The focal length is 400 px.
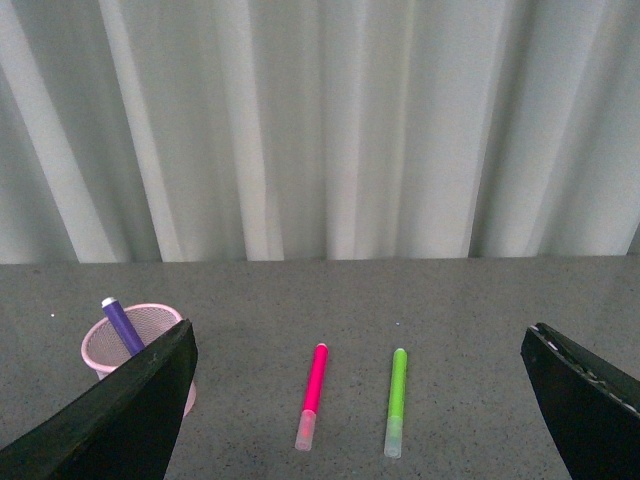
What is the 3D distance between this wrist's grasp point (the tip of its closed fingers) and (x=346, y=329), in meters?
0.433

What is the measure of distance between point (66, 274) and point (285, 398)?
0.453 meters

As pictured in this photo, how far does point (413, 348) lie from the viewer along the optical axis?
1.615ft

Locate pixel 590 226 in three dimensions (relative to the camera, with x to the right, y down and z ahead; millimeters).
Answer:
(457, -31, 667)

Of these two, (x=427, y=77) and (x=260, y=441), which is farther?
(x=427, y=77)

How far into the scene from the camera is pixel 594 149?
2.011ft

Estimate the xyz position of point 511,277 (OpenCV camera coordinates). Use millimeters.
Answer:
(300, 51, 622)

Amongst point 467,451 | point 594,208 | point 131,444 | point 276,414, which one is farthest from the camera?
point 594,208

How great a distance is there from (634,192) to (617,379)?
27.36 inches

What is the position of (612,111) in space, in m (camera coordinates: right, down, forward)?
(0.427, -0.195, 0.576)

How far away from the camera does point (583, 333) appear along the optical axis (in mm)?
511

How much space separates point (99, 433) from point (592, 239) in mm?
790

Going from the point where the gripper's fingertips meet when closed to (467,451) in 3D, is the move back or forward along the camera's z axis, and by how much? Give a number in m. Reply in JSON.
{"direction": "forward", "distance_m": 0.272}

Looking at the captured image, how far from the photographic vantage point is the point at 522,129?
58.1 centimetres

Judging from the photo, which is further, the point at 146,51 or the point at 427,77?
the point at 427,77

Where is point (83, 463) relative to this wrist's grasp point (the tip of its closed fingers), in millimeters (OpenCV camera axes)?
(-45, 11, -39)

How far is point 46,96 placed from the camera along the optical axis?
1.727ft

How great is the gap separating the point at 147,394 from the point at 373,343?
0.445m

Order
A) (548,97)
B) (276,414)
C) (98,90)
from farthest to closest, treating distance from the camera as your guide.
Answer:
(98,90) > (548,97) > (276,414)

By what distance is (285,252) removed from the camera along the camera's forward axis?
0.694 m

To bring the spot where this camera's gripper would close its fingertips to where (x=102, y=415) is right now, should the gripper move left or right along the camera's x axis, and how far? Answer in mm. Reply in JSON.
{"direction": "left", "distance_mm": 45}

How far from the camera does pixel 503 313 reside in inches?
21.56

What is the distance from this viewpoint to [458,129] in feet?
1.864

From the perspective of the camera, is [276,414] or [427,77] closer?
[276,414]

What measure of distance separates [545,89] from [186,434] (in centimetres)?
61.7

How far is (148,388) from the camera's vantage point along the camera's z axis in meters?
0.078

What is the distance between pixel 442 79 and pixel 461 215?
211 millimetres
